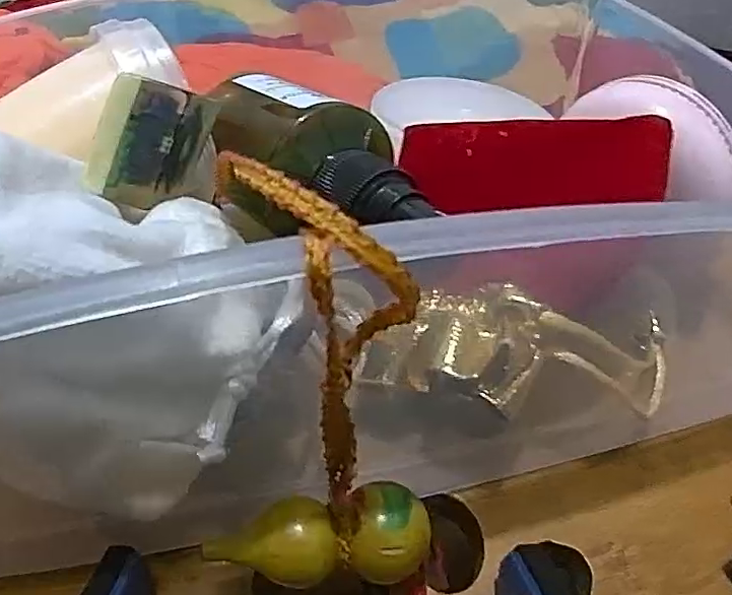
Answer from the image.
Tell me the distance from the camera to the green-yellow gourd pendant at pixel <329, 543>. I need it in cm. -> 10.4 centimeters
I'd like the distance from the camera to the point at <630, 323>. I need it in cm. -> 10.1 centimeters
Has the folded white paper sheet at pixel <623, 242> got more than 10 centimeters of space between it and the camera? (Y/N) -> This image doesn't seem to have a folded white paper sheet in it.
Please tell me whether the red pouch at pixel <542, 162> or the point at <28, 145> is farther from the camera. -> the red pouch at pixel <542, 162>
I'd like the distance from the camera to the green bottle at pixel <319, 137>. I need it in cm. -> 15.1 centimeters
